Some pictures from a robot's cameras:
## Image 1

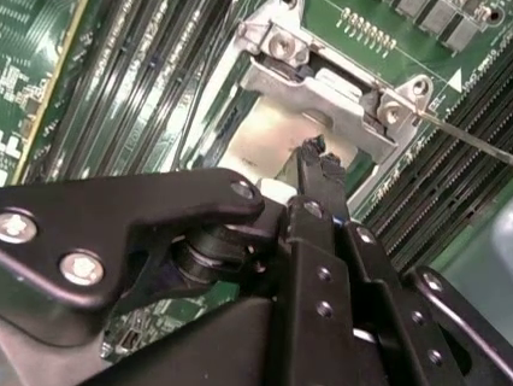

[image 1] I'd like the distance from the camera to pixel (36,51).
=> ~16.5 cm
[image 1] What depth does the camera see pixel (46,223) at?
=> ~7.4 cm
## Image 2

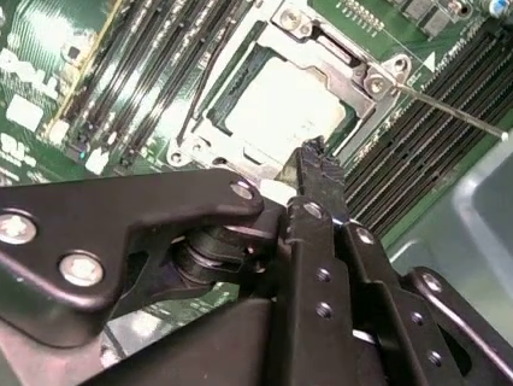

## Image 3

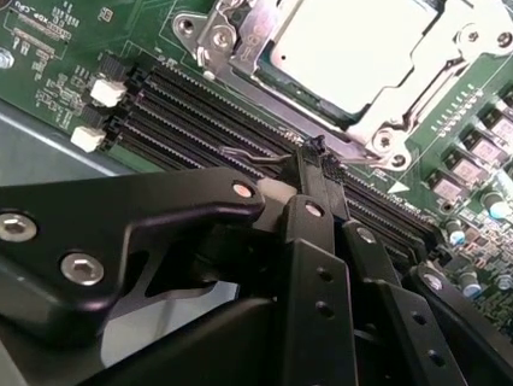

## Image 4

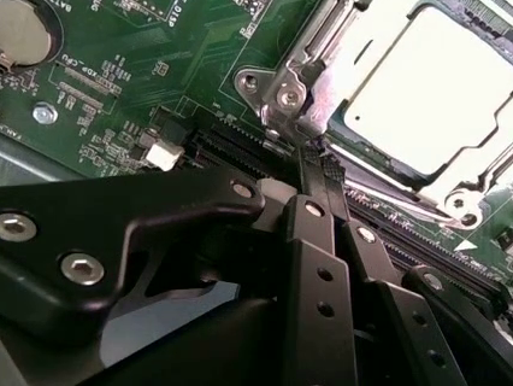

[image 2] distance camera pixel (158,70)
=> ~20.5 cm
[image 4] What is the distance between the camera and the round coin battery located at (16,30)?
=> ~14.2 cm
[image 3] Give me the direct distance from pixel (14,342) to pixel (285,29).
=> ~12.4 cm
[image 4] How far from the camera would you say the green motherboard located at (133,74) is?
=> ~15.3 cm
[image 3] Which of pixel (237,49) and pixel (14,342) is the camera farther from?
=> pixel (237,49)
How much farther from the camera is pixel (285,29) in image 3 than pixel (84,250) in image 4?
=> 8.2 cm
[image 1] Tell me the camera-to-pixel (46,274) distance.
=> ~6.6 cm
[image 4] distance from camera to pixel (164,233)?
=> ~9.3 cm
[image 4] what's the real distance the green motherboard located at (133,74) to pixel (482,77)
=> ~10.7 cm
